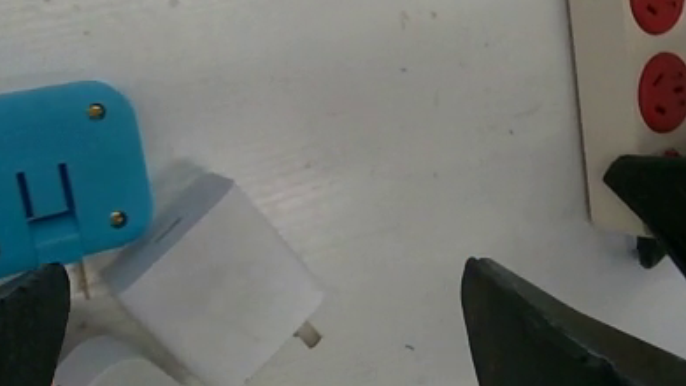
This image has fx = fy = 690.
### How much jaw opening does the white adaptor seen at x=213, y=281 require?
about 0.060 m

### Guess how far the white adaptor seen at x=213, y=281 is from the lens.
about 0.223 m

